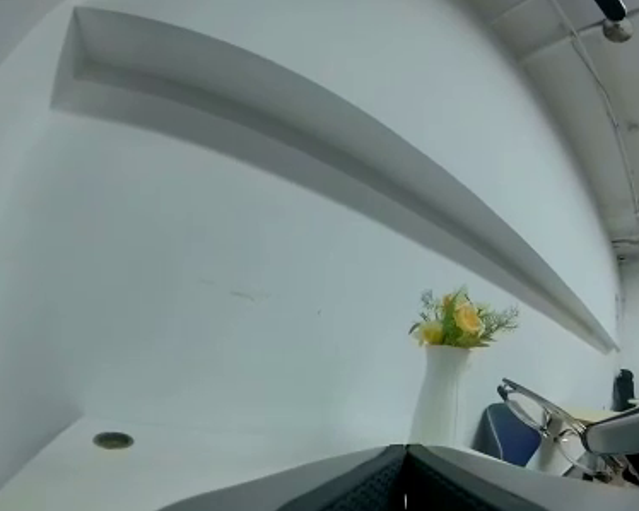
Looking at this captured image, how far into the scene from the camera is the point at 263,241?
60.6 centimetres

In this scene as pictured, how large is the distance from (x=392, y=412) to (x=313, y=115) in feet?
2.665

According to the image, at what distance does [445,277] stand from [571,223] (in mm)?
1330

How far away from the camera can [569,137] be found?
165.1 centimetres

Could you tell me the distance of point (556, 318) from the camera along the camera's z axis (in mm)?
1194

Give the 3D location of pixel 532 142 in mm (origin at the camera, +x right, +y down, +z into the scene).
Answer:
(1099, -705, 1102)

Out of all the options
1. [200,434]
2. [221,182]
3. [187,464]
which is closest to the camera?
[187,464]

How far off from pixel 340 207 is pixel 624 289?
16.229 ft

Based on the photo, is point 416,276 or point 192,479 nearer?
point 192,479

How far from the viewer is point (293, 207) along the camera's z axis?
2.138 feet

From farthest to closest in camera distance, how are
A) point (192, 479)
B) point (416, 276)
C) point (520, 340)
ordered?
1. point (520, 340)
2. point (416, 276)
3. point (192, 479)

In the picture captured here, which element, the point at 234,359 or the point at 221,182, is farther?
the point at 221,182

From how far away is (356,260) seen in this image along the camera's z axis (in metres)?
0.685

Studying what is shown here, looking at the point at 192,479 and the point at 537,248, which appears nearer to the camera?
the point at 192,479

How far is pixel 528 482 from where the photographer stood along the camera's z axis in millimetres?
41

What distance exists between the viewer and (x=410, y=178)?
2.487 feet

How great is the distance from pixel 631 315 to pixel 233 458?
514.1 cm

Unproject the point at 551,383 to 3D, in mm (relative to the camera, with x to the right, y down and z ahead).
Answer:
(1412, 761, 1034)

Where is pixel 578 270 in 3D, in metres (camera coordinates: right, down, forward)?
(1.660, 0.007, 1.152)

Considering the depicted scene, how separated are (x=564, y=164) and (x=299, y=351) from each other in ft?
7.351

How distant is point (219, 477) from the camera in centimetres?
30.1

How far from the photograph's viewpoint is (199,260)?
544 mm

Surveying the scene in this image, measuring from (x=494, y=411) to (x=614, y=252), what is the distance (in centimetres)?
407.1
